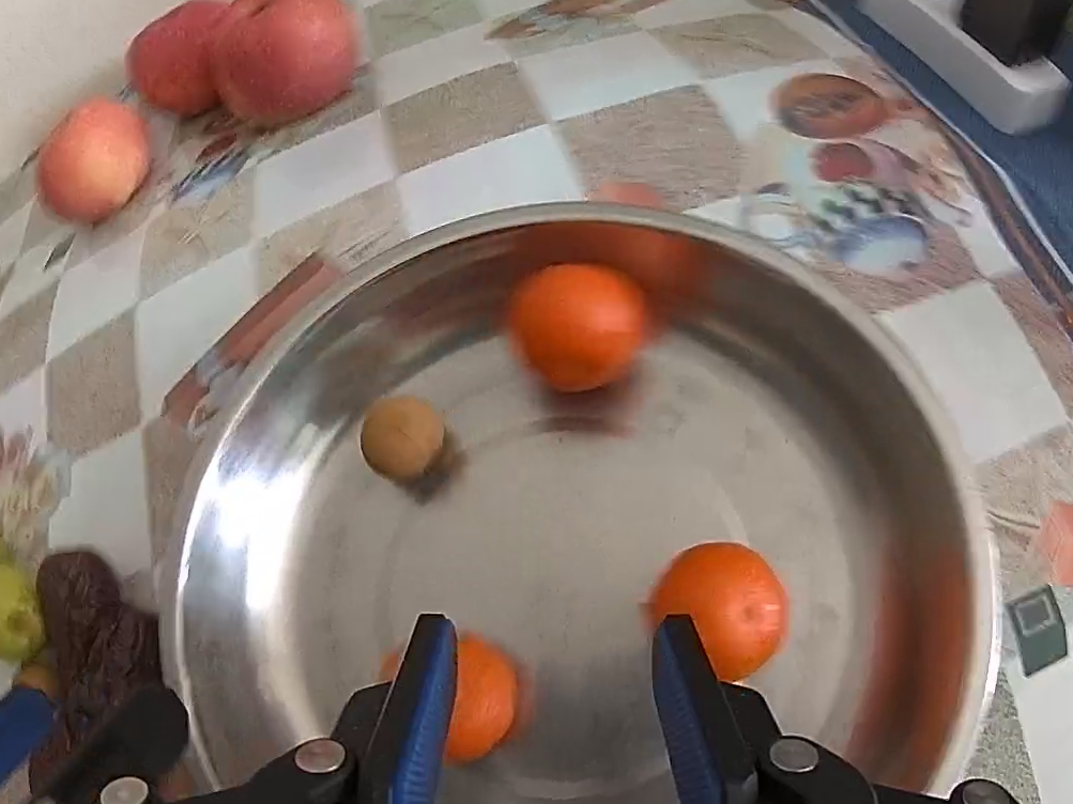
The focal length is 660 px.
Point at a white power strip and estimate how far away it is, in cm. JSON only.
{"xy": [911, 3], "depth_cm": 22.7}
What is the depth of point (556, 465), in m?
0.203
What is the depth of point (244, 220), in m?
0.257
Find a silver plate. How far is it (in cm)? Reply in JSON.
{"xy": [775, 422], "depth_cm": 19.2}
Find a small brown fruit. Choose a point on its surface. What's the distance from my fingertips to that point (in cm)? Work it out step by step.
Where the fingertips would meet: pixel (554, 646), depth ≈ 12.9 cm
Small brown fruit: pixel (400, 428), depth ≈ 19.9 cm
Ahead = object depth - fingertip depth = 19.9 - 12.9 = 7.0 cm
Right of the fingertips ≈ -4.7 cm
Down from the fingertips ≈ -4.8 cm
Straight-line distance = √(ahead² + right² + down²) = √(7.0² + (-4.7)² + (-4.8)²) = 9.7 cm
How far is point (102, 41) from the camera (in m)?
0.313
